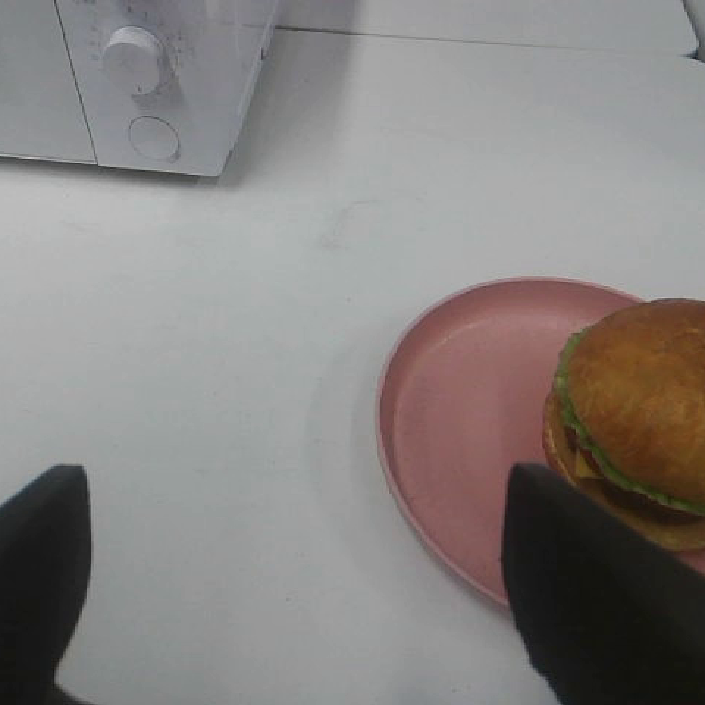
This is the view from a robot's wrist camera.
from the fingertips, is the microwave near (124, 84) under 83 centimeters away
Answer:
yes
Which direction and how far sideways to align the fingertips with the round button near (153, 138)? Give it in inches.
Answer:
3.6 inches left
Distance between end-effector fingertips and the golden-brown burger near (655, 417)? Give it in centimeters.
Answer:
about 24.0 centimeters
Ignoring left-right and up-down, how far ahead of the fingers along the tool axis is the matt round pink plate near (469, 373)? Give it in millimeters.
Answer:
about 279 millimeters
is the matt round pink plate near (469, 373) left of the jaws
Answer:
no
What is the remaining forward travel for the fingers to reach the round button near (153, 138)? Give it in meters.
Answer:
about 0.422 meters
